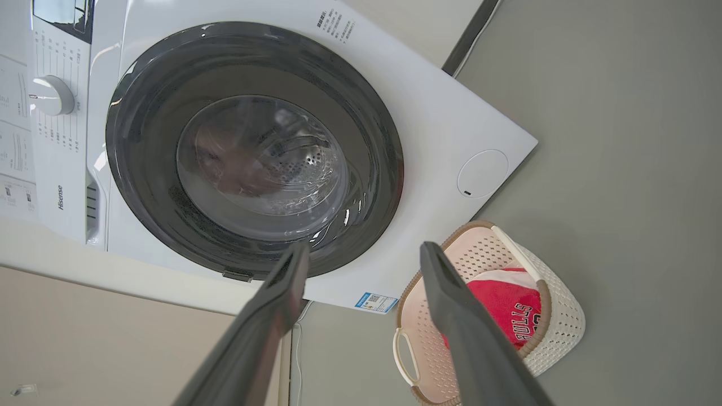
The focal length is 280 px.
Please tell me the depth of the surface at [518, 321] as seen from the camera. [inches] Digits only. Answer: 16.7
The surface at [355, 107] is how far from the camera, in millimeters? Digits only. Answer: 441
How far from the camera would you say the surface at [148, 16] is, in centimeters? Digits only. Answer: 36.8
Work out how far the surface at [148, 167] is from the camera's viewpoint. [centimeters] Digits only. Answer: 47.8
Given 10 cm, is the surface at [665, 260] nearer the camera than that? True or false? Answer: false
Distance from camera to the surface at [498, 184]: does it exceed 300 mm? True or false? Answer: true
